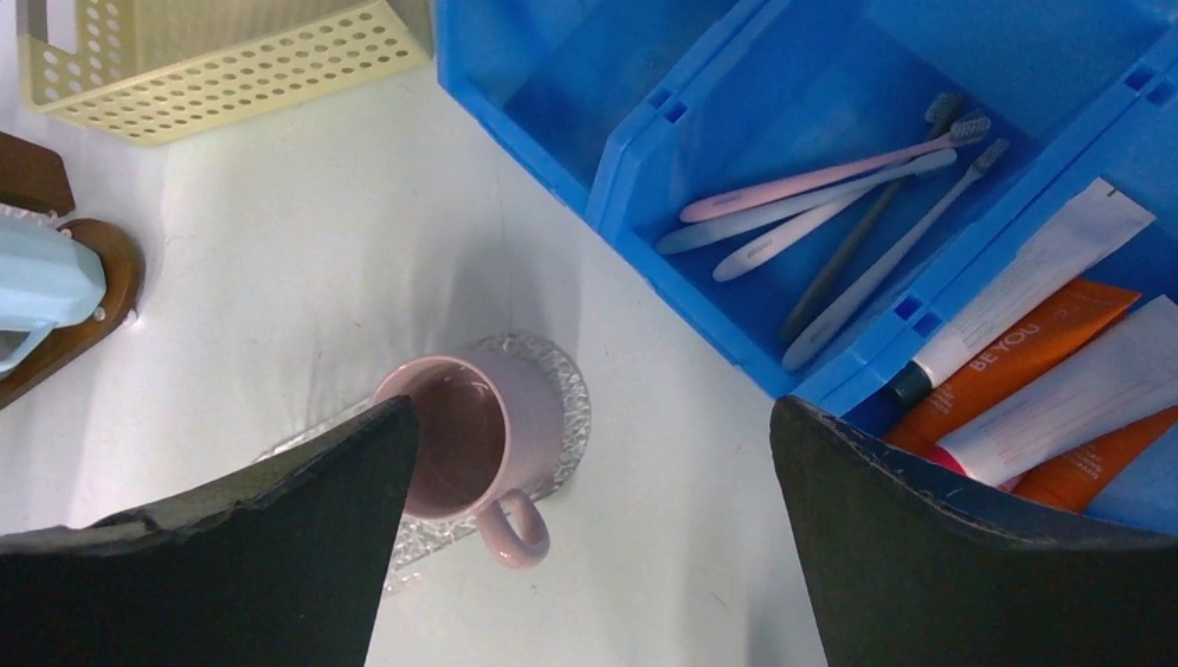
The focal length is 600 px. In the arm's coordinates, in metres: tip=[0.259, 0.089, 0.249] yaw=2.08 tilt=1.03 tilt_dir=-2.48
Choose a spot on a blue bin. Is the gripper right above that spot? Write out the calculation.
Blue bin: pixel (653, 154)
Spot straight below the gripper: (687, 409)
Offset right in the image ≈ -0.003 m
Offset up in the image ≈ 0.125 m
Image right, in the arm's axes = (cos(yaw), sin(yaw)) = (cos(2.08), sin(2.08)) = (-0.487, 0.873)
Image up, in the arm's axes = (-sin(yaw), cos(yaw)) = (-0.873, -0.487)
Move = offset right · image right + offset up · image up = -0.003 · (-0.487, 0.873) + 0.125 · (-0.873, -0.487) = (-0.108, -0.063) m
Target = tip + move = (0.259, 0.089) + (-0.108, -0.063) = (0.151, 0.026) m
Length of the move = √((-0.108)² + (-0.063)²) = 0.125 m
Lined up (within 0.02 m)? 0.125 ≥ 0.02, so no
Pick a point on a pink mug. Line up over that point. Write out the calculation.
Pink mug: pixel (464, 432)
Spot straight below the gripper: (687, 409)
Offset right in the image ≈ -0.149 m
Offset up in the image ≈ -0.015 m
Image right, in the arm's axes = (cos(yaw), sin(yaw)) = (cos(2.08), sin(2.08)) = (-0.487, 0.873)
Image up, in the arm's axes = (-sin(yaw), cos(yaw)) = (-0.873, -0.487)
Move = offset right · image right + offset up · image up = -0.149 · (-0.487, 0.873) + (-0.015) · (-0.873, -0.487) = (0.086, -0.123) m
Target = tip + move = (0.259, 0.089) + (0.086, -0.123) = (0.345, -0.034) m
Length of the move = √(0.086² + (-0.123)²) = 0.150 m
Lined up already (within 0.02 m)? 0.150 ≥ 0.02, so no
